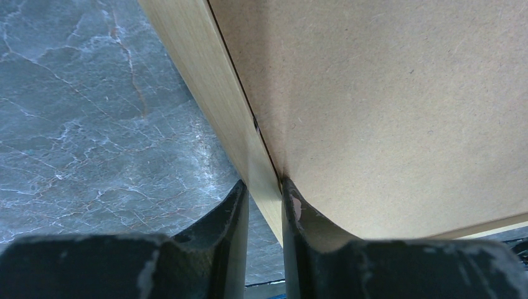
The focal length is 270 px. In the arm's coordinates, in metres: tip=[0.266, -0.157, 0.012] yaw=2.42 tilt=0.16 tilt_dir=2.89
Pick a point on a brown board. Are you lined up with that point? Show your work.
Brown board: at (383, 81)
Going straight down, the gripper lands at: (264, 180)
Gap right in the image ≈ 0.049 m
Gap up in the image ≈ 0.061 m
Image right, in the arm's axes = (cos(yaw), sin(yaw)) = (cos(2.42), sin(2.42)) = (-0.751, 0.661)
Image up, in the arm's axes = (-sin(yaw), cos(yaw)) = (-0.661, -0.751)
Move = gap right × image right + gap up × image up = 0.049 × (-0.751, 0.661) + 0.061 × (-0.661, -0.751) = (-0.077, -0.013) m
Goal = tip + move = (0.266, -0.157) + (-0.077, -0.013) = (0.189, -0.170) m
Distance to move = √((-0.077)² + (-0.013)²) = 0.078 m
Lined up (within 0.02 m)? 0.078 ≥ 0.02, so no
